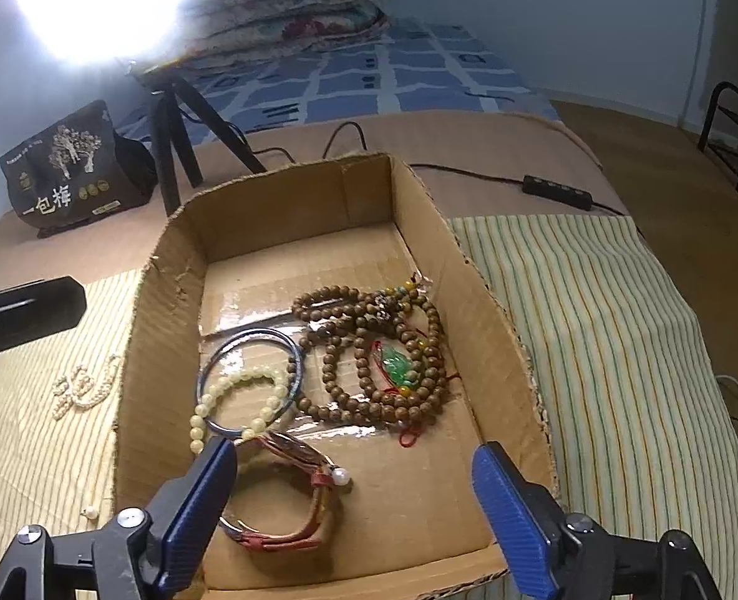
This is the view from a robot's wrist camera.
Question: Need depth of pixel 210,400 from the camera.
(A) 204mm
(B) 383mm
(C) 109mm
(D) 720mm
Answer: A

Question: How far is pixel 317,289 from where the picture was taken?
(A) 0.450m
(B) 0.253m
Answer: B

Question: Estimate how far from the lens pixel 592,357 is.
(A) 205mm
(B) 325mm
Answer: A

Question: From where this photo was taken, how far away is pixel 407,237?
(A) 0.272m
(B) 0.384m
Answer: A

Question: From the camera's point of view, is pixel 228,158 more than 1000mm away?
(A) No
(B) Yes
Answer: A

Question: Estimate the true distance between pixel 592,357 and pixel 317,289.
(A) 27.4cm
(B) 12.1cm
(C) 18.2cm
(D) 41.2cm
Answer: C

